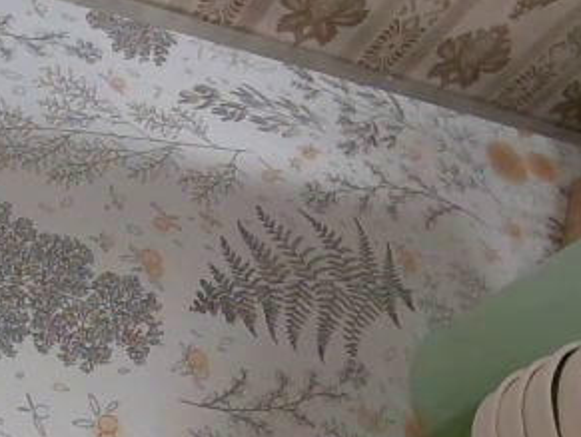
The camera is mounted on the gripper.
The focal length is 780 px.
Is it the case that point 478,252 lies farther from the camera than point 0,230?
yes

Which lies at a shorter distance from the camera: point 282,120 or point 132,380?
point 132,380

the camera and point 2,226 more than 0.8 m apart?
no

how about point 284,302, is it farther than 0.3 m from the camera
yes

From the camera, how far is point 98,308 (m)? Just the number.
0.382

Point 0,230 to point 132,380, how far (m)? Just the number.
0.099

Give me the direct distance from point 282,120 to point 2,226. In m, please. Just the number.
0.212

